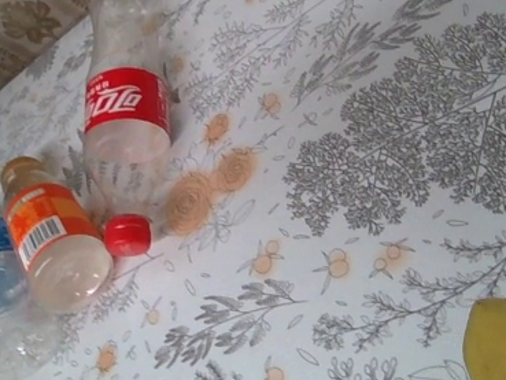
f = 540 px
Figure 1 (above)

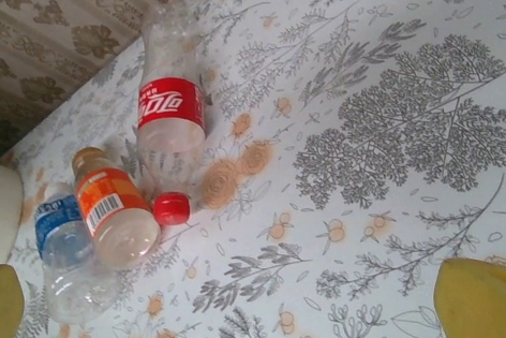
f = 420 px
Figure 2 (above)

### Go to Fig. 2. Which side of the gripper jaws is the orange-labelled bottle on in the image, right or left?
left

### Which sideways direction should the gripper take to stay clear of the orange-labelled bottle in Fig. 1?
right

